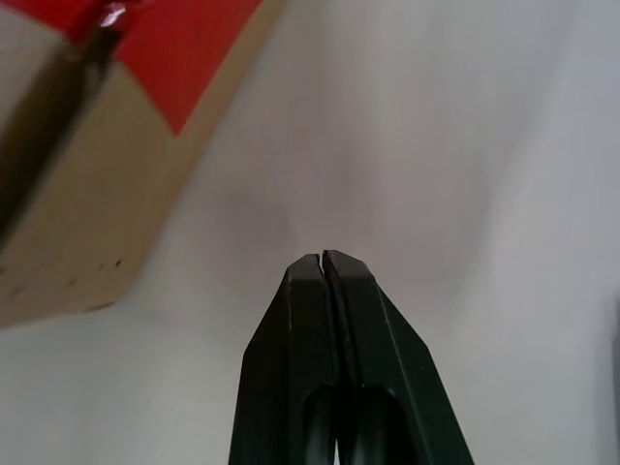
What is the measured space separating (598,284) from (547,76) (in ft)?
0.23

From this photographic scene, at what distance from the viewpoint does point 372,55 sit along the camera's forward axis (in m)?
0.12

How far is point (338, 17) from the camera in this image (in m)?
0.13

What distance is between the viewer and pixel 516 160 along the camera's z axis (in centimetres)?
12.1

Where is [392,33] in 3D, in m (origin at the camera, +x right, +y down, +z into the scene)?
(0.030, -0.066, 0.127)

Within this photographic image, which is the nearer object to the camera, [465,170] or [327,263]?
[327,263]

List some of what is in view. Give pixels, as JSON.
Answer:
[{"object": "red tape", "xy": [185, 38]}, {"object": "box", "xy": [77, 193]}]

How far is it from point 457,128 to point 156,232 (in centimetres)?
9.9

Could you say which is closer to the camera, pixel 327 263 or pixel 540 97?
pixel 327 263

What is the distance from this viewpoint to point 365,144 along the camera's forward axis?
4.77 inches

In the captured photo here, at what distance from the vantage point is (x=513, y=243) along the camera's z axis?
117 mm

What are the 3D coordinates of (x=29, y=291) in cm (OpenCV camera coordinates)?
(-4.9, 1.1, 6.9)

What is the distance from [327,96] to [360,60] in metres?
0.02

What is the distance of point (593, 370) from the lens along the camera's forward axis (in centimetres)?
11.1

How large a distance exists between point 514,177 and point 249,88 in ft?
0.29

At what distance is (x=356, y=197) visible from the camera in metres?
0.12

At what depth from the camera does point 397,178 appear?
0.12m
